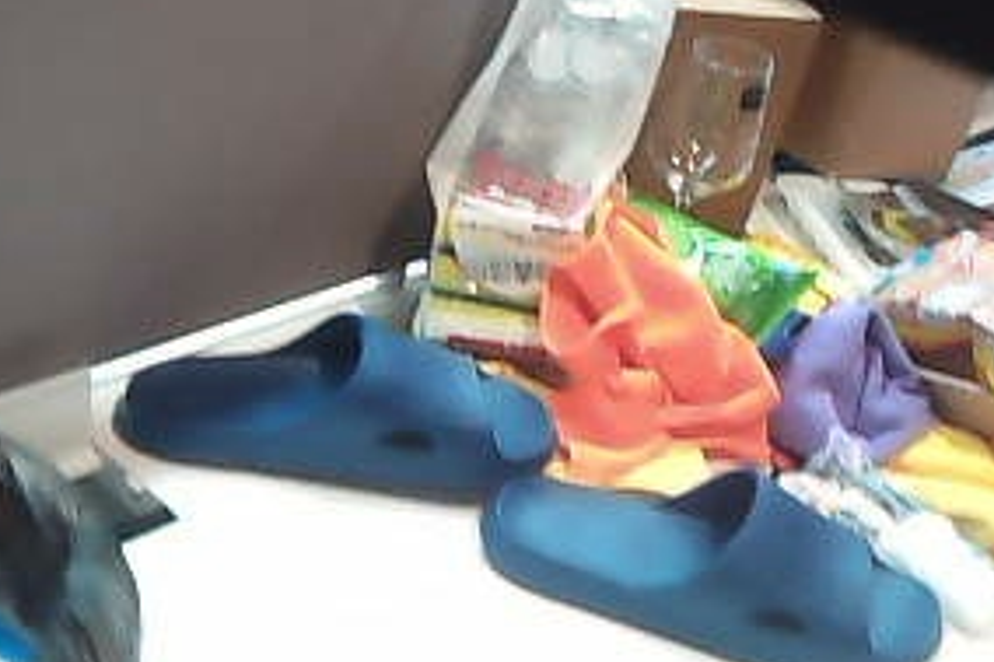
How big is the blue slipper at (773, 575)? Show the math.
Physical size ≈ 26.9 cm
Opposite edges: (509, 484), (939, 633)
Apparent size = √((939 − 509)² + (633 − 484)²) = 455 px
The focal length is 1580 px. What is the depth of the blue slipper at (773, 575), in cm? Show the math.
Depth = focal length × physical size / apparent size = 1580 × 26.9 / 455 = 93.4 cm
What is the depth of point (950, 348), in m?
1.11
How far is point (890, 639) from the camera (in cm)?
93.2
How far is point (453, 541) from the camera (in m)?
0.98
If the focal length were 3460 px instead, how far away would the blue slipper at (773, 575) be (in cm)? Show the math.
Depth = focal length × physical size / apparent size = 3460 × 26.9 / 455 = 204.6 cm
